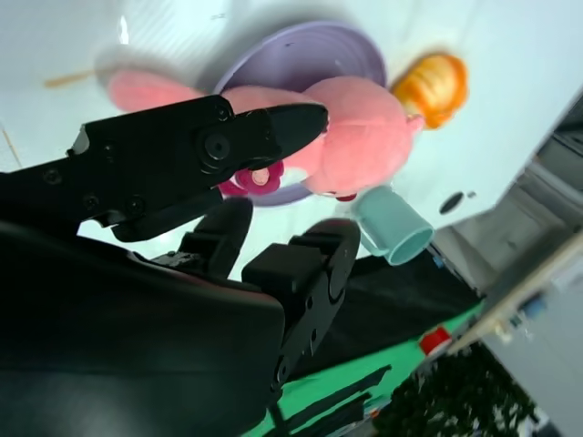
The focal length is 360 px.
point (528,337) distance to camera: 69.6 in
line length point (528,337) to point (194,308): 84.6 in
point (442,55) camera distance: 14.9 in
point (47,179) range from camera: 2.6 in
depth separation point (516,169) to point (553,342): 37.4 in
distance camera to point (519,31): 16.6 in
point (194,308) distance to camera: 2.7 in
